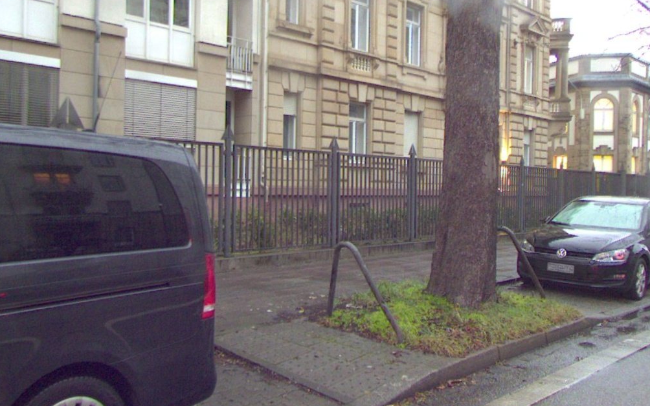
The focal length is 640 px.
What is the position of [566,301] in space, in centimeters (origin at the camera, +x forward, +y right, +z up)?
(884, 323, -126)

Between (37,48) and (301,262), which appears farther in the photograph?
(37,48)

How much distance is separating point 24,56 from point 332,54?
9.73 meters

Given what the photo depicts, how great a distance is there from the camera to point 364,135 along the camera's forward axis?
22258 millimetres

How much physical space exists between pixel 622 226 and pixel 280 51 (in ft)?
37.8

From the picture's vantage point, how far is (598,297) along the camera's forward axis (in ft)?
30.8

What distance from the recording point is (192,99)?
54.6 feet

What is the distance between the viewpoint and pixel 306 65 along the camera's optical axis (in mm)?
19428

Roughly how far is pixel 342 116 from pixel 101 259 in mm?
17840

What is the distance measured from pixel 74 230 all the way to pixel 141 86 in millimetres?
13156

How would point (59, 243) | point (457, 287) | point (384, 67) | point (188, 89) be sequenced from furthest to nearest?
point (384, 67) > point (188, 89) > point (457, 287) > point (59, 243)

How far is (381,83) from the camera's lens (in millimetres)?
22108

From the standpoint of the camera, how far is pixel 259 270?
10068 millimetres

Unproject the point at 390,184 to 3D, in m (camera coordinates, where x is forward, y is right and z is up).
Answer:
(22.55, 2.28, 0.64)

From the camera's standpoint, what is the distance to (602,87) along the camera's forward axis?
41.1 m

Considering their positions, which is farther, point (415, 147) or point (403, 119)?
point (403, 119)

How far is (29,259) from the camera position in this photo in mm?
2890

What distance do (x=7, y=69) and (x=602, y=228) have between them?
1402 cm

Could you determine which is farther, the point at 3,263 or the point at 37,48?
the point at 37,48

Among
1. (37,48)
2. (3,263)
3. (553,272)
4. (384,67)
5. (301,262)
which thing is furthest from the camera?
(384,67)

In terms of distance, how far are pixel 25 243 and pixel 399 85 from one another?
2063 centimetres

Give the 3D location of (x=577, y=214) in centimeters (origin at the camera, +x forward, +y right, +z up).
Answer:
(1157, 443, -19)

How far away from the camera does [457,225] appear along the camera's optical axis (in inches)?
283
